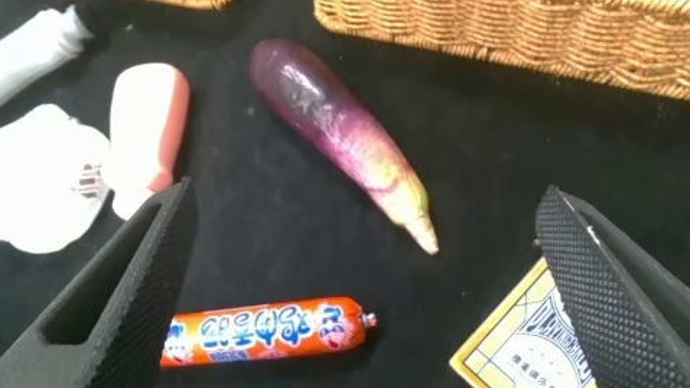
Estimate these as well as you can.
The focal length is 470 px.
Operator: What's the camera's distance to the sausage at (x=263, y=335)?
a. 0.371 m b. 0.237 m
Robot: b
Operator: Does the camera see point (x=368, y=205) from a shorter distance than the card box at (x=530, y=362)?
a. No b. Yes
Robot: a
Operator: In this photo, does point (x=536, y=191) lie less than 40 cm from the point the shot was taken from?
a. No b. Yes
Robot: b
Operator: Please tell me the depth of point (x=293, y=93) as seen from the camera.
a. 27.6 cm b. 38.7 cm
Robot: a
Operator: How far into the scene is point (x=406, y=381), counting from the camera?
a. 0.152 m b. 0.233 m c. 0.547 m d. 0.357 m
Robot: b
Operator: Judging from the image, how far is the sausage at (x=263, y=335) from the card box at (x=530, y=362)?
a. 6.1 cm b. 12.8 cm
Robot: b
